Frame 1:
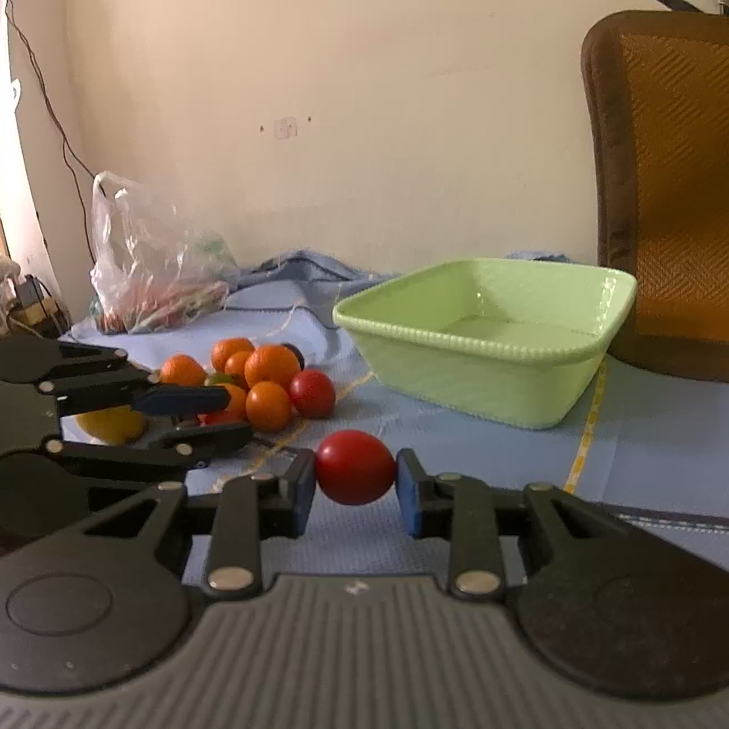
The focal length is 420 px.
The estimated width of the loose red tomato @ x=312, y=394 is 2.7 centimetres.
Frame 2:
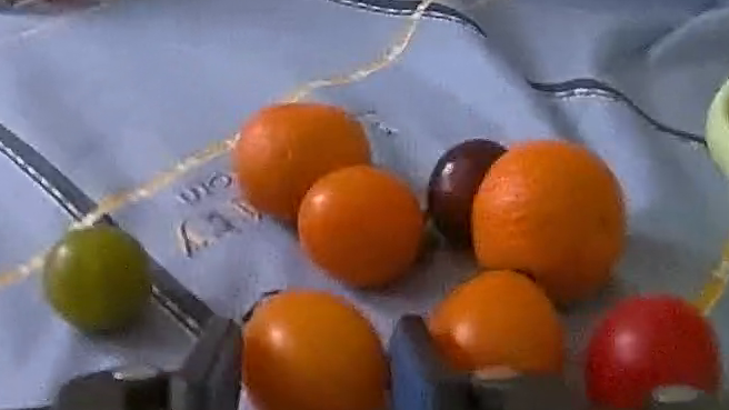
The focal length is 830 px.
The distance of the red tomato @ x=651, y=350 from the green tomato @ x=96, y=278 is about 12.6 centimetres.
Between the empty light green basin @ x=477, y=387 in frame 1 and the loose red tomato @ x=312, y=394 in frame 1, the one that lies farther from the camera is the loose red tomato.
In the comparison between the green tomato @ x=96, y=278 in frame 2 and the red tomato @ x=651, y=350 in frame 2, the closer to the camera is the red tomato.
